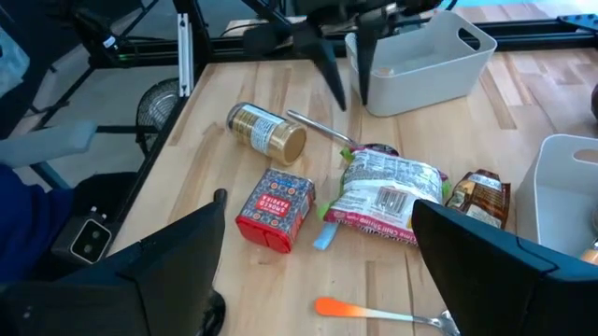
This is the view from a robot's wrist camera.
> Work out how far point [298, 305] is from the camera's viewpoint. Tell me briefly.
It's about 31.5 centimetres away.
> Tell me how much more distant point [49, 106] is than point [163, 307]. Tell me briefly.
Roughly 209.0 centimetres.
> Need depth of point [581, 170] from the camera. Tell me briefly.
About 33.1 centimetres from the camera.
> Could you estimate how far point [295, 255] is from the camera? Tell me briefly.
Approximately 35.0 centimetres.
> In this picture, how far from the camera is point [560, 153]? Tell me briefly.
Estimated at 32.4 centimetres.
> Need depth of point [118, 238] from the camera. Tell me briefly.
Maybe 39.2 centimetres.
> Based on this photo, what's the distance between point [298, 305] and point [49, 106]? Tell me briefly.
I'd say 263.0 centimetres.
